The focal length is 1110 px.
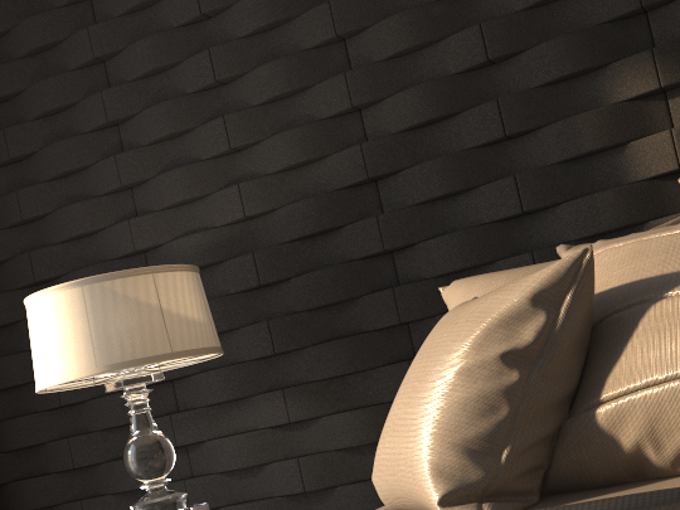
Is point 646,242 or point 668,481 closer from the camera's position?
point 668,481

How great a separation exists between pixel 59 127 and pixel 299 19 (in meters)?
0.90

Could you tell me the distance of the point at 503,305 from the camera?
1733 millimetres

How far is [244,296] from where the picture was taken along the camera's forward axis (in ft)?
10.5

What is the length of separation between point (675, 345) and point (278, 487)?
1.74 metres

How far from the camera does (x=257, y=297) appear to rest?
3.20 metres

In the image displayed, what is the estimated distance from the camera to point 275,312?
3179mm

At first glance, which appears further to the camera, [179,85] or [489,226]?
[179,85]

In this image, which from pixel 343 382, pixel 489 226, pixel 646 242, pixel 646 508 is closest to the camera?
pixel 646 508

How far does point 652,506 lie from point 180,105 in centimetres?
228

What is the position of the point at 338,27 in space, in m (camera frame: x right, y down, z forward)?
(0.00, -0.61, 3.04)

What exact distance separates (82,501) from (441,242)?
56.8 inches

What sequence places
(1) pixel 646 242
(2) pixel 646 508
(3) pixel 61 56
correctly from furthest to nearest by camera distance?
1. (3) pixel 61 56
2. (1) pixel 646 242
3. (2) pixel 646 508

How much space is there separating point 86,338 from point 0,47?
4.81 ft

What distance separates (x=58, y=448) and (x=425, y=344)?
1937 mm

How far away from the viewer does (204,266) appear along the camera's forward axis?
3257mm

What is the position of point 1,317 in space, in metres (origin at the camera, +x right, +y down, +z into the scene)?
(-1.08, 0.20, 3.59)

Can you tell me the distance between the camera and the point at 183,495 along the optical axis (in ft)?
8.89

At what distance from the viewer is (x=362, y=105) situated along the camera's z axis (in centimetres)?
303

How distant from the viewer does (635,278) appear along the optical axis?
5.80 feet

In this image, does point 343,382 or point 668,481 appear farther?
point 343,382

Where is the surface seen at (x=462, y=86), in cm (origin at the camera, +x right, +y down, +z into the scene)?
(32, -44, 290)

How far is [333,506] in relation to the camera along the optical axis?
3.08 metres
